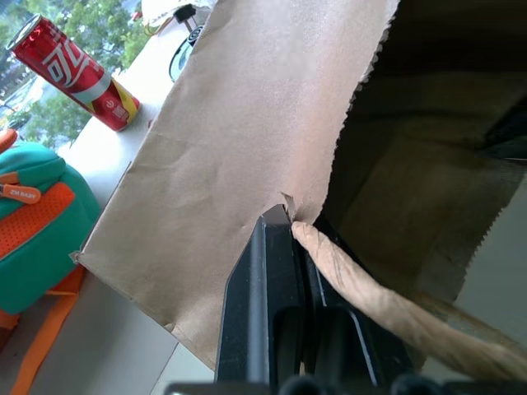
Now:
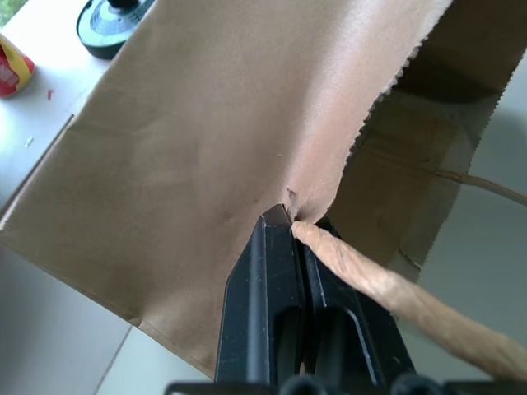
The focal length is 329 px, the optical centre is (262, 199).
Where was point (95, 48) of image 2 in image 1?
hidden
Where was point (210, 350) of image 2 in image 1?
hidden
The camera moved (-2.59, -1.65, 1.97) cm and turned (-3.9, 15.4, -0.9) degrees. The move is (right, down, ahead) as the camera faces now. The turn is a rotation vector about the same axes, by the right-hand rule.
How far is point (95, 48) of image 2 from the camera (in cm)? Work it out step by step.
In image 1: hidden, so can't triangulate
Depth ≈ 34.2 cm
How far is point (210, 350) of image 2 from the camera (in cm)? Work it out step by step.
In image 1: hidden, so can't triangulate
Depth ≈ 10.0 cm
